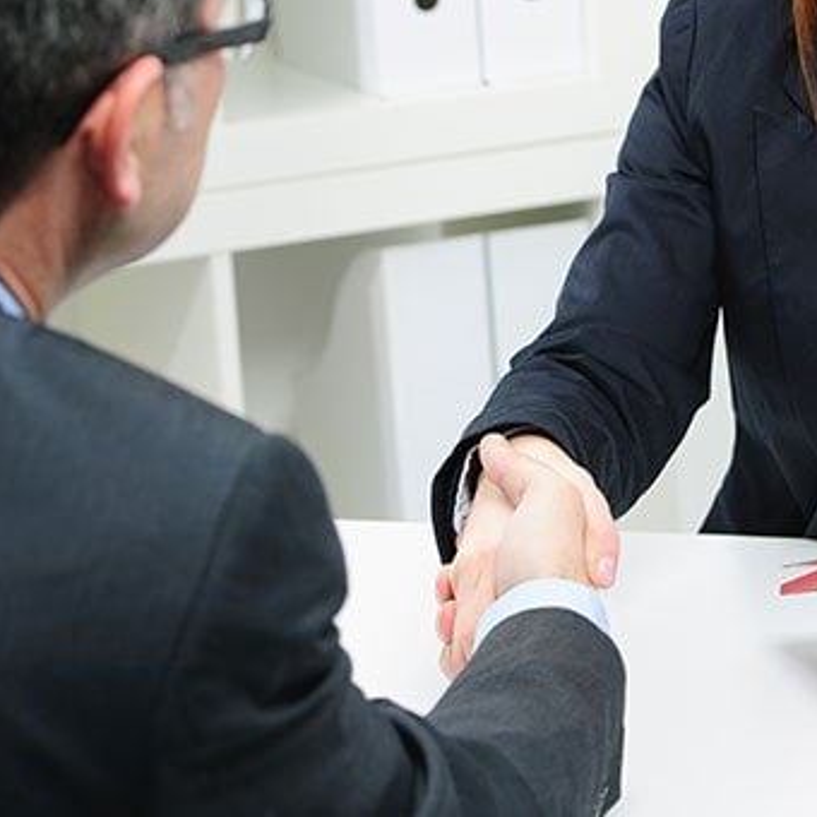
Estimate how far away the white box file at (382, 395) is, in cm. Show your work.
Endpoints: (451, 238), (348, 518)
Actual size ≈ 33.3 cm
Size in pixels = √((451 − 348)² + (518 − 238)²) = 298 px
Focal length ≈ 2710 px
Distance = focal length × actual size ÷ size in pixels = 2710 × 33.3 ÷ 298 = 302.8 cm
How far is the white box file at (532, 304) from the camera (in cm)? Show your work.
Endpoints: (498, 231), (498, 377)
Actual size ≈ 16.4 cm
Size in pixels = 377 − 231 = 146 px
Distance = focal length × actual size ÷ size in pixels = 2710 × 16.4 ÷ 146 = 304.4 cm
